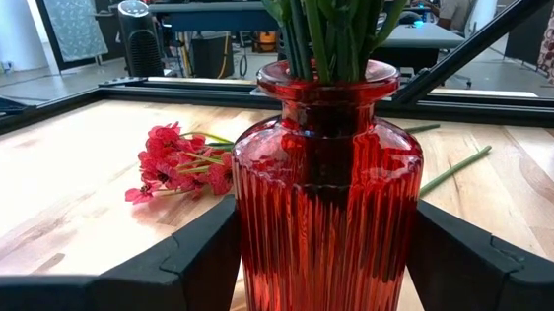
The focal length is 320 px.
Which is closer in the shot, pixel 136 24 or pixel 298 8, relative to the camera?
pixel 298 8

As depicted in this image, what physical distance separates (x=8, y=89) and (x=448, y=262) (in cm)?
541.5

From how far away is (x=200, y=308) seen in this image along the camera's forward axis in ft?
0.23

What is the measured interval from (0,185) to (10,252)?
11.8 cm

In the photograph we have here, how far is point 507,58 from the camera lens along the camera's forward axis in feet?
15.29

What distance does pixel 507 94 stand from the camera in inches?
17.65

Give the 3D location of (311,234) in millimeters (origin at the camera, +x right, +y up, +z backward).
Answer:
(9, -19, -77)

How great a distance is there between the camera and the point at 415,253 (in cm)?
9.1

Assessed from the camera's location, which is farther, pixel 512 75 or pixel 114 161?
pixel 512 75

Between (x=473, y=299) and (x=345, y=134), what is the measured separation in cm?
4.6

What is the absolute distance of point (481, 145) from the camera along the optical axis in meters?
0.34

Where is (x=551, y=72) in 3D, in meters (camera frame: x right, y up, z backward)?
(3.300, 1.002, -3.631)

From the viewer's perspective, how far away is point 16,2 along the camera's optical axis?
472.1cm

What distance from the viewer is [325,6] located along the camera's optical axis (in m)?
0.07

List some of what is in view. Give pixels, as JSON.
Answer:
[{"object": "red ribbed glass vase", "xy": [325, 200]}]

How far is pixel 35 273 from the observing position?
0.665 ft

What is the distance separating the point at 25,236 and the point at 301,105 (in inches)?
10.00

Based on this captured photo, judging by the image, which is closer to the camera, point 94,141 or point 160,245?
point 160,245
